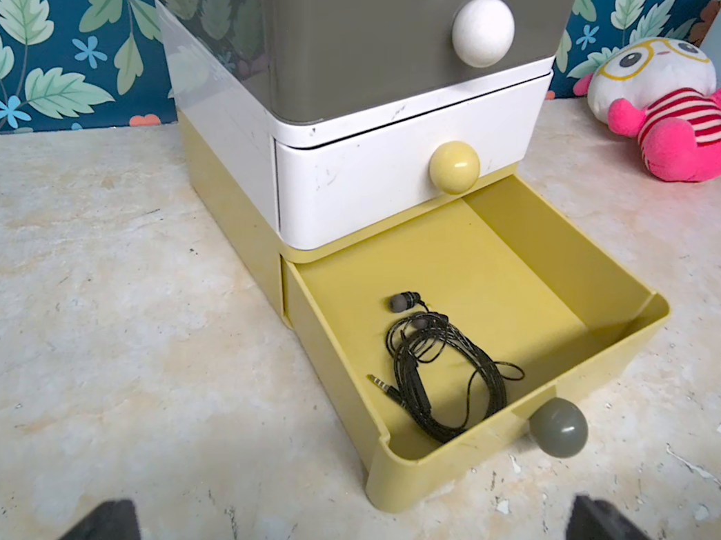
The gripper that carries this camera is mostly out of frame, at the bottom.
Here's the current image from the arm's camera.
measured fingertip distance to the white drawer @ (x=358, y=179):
17.8 cm.
